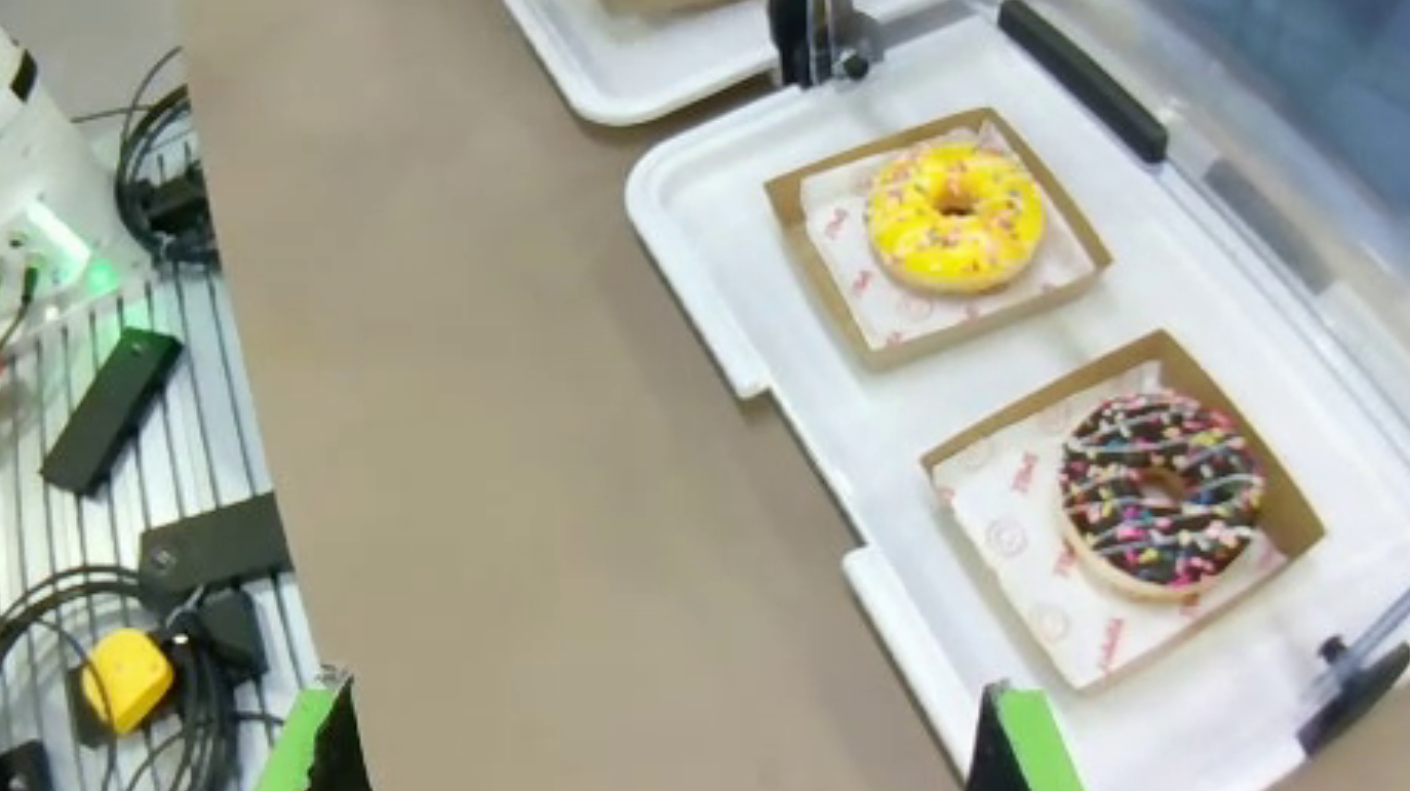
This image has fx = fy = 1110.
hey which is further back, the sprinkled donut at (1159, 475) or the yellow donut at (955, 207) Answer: yellow donut
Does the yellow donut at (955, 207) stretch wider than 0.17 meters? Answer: no
